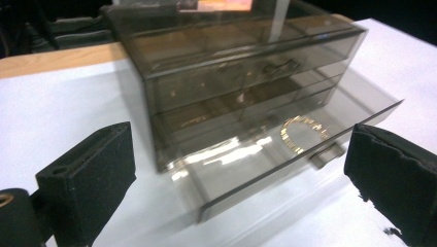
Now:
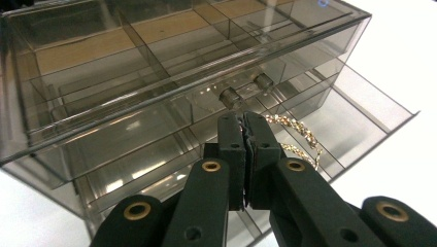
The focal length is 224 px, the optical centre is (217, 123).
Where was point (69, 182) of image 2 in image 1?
[159, 114]
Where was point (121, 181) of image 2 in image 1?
hidden
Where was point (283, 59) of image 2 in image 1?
[305, 52]
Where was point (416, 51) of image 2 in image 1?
[399, 74]
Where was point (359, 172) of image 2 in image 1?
hidden
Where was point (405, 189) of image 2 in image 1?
hidden
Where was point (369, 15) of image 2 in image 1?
[364, 30]
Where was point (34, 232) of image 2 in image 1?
hidden
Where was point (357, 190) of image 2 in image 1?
hidden
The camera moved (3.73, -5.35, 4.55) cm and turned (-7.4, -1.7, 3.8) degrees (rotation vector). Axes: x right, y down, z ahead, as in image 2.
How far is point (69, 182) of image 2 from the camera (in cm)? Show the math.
Same point in image 1: (159, 114)
Lens distortion: small
Corrected for the turn = (159, 114) rotated by (7.4, 1.7, -3.8) degrees = (164, 89)
Parallax in x = 164 - 69 = 95 px
Pixels from centre = 164 - 217 = -53 px
Depth = (focal length * move right - pixels from centre * move ahead) / parallax = (224 * 3.73 - (-53) * 4.55) / 95 = (835.52 - (-241.15)) / 95 = 1076.67 / 95 = 11.3 cm
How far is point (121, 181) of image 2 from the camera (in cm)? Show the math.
Same point in image 1: hidden, so can't triangulate
Depth ≈ 18.5 cm
